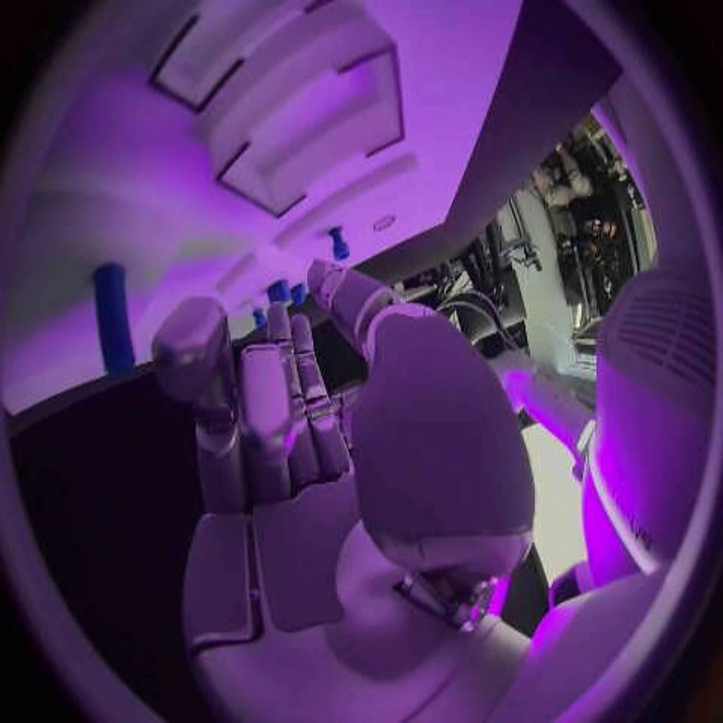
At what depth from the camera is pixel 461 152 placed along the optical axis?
0.111 m

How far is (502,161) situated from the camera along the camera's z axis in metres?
0.129

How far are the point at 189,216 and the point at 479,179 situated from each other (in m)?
0.247

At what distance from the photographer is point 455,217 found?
0.814 ft

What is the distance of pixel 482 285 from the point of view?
550 mm

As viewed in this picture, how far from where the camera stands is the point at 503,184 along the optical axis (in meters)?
0.176

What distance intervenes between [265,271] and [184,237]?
9.0 centimetres

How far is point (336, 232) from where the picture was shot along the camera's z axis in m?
0.149

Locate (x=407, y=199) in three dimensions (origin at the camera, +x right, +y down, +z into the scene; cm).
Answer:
(4.4, -11.4, 15.5)

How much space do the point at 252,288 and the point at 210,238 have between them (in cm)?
9.0

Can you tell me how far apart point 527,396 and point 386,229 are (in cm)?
48.4

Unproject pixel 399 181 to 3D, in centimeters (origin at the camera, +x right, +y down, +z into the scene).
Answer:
(3.1, -10.3, 12.3)

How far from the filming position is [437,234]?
0.971 feet

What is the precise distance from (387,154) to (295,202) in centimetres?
6.2

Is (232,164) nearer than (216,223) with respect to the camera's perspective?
Yes

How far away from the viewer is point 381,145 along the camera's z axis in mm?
69

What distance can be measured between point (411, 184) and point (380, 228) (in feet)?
0.182

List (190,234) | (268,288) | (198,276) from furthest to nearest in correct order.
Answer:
(268,288) > (198,276) > (190,234)

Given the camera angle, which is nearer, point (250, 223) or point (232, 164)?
point (232, 164)

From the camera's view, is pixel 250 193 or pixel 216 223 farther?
pixel 216 223

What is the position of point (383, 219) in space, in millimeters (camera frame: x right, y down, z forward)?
(24, -105, 170)

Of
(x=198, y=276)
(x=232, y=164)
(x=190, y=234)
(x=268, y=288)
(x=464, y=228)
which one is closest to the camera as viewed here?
(x=232, y=164)

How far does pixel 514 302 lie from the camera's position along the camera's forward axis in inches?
49.91
